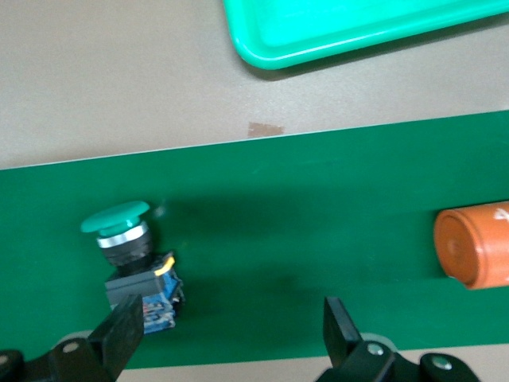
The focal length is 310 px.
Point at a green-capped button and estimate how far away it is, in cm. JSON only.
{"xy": [112, 222], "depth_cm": 17.8}
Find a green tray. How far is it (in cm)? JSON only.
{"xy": [276, 33], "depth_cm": 24.2}
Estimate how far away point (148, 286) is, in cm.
17.6
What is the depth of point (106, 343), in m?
0.114
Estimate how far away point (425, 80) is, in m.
0.243
